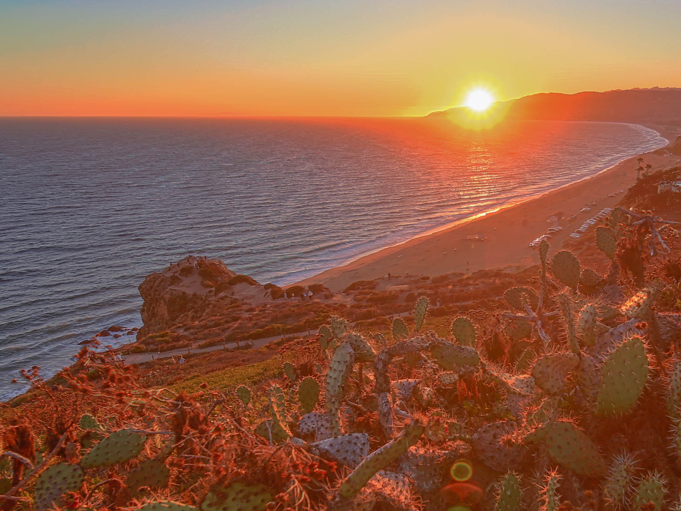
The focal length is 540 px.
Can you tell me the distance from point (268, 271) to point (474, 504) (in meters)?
42.4

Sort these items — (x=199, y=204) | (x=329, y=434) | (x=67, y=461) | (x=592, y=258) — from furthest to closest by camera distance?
(x=199, y=204)
(x=592, y=258)
(x=67, y=461)
(x=329, y=434)

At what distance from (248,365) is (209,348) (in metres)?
6.10

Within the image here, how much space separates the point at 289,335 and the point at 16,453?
2432 cm

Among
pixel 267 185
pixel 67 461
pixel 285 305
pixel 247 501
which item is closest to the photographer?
pixel 247 501

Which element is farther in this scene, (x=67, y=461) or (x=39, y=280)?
(x=39, y=280)

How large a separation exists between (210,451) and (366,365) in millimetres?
2043

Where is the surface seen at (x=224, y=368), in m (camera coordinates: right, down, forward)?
(-4.61, 4.97, 24.58)

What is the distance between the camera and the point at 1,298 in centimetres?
4053

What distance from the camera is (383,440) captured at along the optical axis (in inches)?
149

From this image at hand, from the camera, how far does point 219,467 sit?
324 centimetres

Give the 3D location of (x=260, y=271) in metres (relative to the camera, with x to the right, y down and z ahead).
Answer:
(-5.56, 1.57, 45.21)

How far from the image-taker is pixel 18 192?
297ft

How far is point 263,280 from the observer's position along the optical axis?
42.6 m

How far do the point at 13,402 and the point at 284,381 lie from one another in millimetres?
16076

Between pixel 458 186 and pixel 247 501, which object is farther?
pixel 458 186

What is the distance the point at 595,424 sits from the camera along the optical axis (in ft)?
11.2

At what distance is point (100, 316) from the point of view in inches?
1495

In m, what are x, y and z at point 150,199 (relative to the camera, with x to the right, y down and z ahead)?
(-22.57, -6.32, 79.03)

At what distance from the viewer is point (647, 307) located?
4.35 meters

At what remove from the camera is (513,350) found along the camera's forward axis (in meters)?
5.42

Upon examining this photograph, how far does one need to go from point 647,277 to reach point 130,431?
5863 mm
